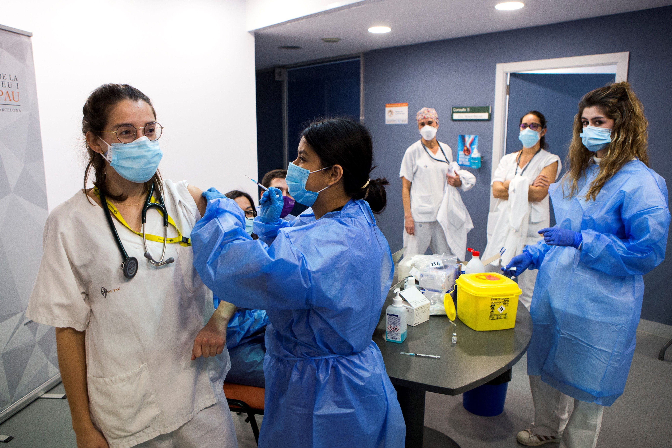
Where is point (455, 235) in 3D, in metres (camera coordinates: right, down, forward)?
(1.08, 0.10, 3.97)

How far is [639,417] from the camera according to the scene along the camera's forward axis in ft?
7.96

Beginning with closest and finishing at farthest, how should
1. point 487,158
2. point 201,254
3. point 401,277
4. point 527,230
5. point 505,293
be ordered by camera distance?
point 201,254, point 505,293, point 401,277, point 527,230, point 487,158

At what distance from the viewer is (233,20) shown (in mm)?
3775

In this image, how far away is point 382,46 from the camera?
484 centimetres

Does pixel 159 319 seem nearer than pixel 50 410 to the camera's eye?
Yes

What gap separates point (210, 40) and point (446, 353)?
3.17 metres

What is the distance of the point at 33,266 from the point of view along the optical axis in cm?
260

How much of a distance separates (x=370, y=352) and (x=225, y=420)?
0.48 metres

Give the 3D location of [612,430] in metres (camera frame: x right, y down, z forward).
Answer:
(1.44, 1.08, 2.31)

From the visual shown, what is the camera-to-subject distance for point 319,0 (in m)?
3.41

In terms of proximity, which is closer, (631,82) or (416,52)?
(631,82)

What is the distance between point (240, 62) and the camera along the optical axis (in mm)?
3877

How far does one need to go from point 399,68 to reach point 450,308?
12.2 ft

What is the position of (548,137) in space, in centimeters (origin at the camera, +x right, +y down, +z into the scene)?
(205, -83, 426)

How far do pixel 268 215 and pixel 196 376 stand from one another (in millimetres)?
490

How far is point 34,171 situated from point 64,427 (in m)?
1.45

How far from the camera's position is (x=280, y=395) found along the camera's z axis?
124cm

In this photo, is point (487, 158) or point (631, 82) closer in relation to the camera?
point (631, 82)

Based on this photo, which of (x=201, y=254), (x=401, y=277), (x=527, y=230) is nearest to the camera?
(x=201, y=254)

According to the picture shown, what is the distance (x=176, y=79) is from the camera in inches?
134

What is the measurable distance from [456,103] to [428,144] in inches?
34.4

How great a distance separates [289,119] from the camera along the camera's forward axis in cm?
633
